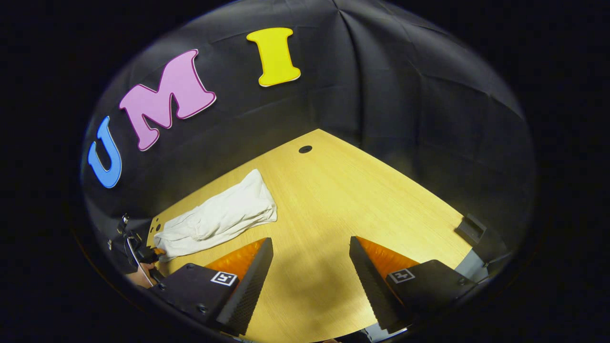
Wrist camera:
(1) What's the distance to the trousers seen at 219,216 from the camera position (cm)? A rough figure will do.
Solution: 39 centimeters.
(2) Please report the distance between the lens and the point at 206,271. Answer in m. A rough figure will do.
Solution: 0.06 meters.
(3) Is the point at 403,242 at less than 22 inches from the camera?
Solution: Yep.
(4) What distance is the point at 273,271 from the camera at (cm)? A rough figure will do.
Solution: 26 centimeters.
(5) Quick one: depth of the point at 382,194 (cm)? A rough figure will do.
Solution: 34 centimeters.
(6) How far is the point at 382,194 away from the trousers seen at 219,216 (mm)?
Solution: 455 millimeters.
